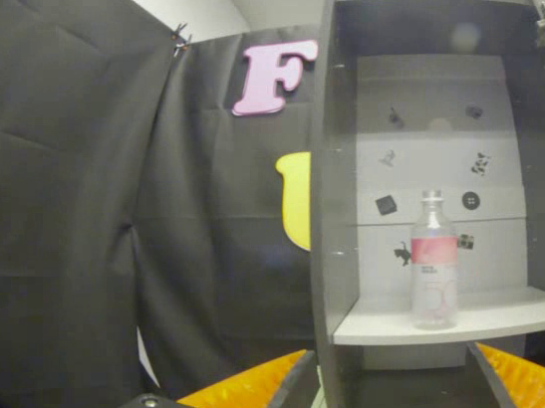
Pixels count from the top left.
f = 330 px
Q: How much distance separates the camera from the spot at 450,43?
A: approx. 55.3 centimeters
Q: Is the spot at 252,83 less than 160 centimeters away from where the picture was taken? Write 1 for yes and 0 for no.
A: 1
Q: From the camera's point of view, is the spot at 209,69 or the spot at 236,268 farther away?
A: the spot at 209,69
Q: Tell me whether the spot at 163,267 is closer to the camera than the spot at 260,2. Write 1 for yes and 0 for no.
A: 1
